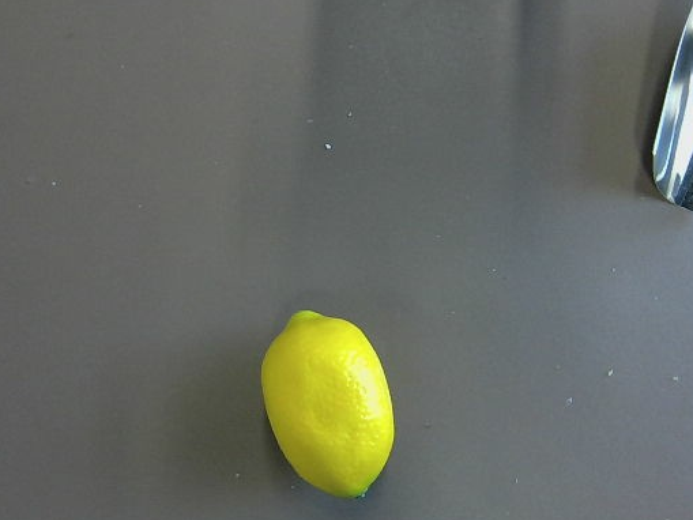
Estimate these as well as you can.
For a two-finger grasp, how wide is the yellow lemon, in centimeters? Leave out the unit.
5.8
